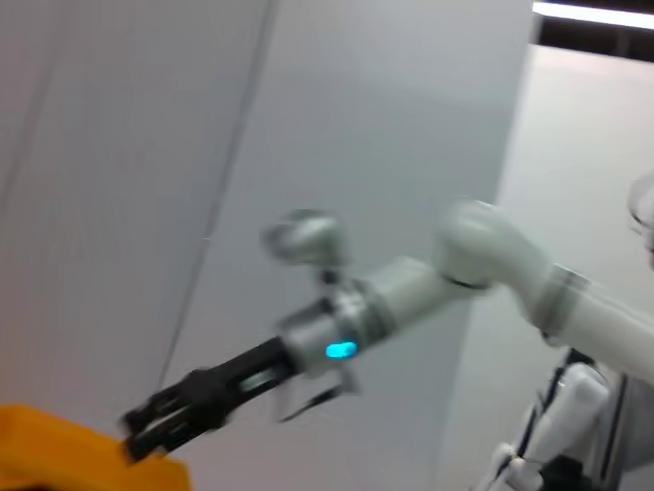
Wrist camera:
(1) Tell me how far it is between the spot at pixel x=77, y=460 and the spot at pixel x=144, y=471.
(A) 25.0 cm
(B) 6.3 cm
(C) 10.0 cm
(D) 15.8 cm
Solution: (B)
(2) the spot at pixel x=77, y=460 or the spot at pixel x=608, y=421 nearer to camera
(A) the spot at pixel x=608, y=421
(B) the spot at pixel x=77, y=460
Solution: (B)
(3) Can you tell how far the spot at pixel x=144, y=471 is from the camera?
(A) 11.8 cm
(B) 25.9 cm
(C) 123.8 cm
(D) 56.6 cm
Solution: (D)
(4) Taking 300 cm as the threshold, is the spot at pixel x=554, y=422 beyond it from the camera?
(A) Yes
(B) No
Solution: (B)
(5) Which would the camera see as farther away: the spot at pixel x=279, y=13 or the spot at pixel x=86, y=35?
(A) the spot at pixel x=86, y=35
(B) the spot at pixel x=279, y=13
Solution: (B)
(6) I'd like the distance from the camera to the spot at pixel x=546, y=168.
(A) 169.0 cm
(B) 266.7 cm
Solution: (B)
(7) how far between the spot at pixel x=608, y=421 and the spot at pixel x=546, y=168
(A) 182.3 cm
(B) 110.0 cm
Solution: (B)
